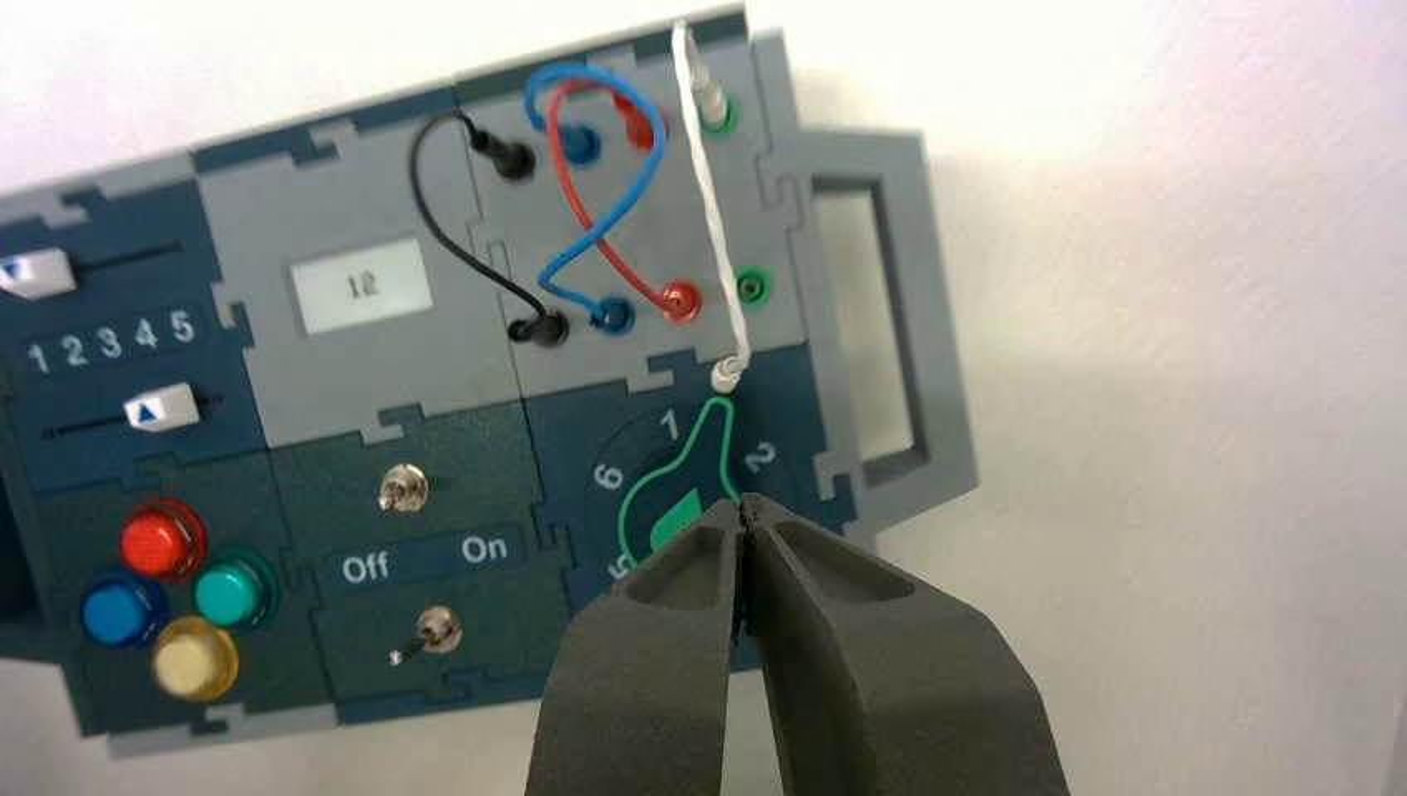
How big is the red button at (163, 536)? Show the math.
Actual size ~ 3.0 cm
Edges: (163, 499), (163, 579)
Apparent size = 579 - 499 = 80 px
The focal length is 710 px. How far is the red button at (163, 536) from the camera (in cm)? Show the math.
Depth = focal length * actual size / apparent size = 710 * 3.0 / 80 = 26.6 cm
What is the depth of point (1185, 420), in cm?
31.1
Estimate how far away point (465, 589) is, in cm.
26.0
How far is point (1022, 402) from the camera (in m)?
0.32
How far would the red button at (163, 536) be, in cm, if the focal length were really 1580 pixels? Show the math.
Depth = focal length * actual size / apparent size = 1580 * 3.0 / 80 = 59.2 cm
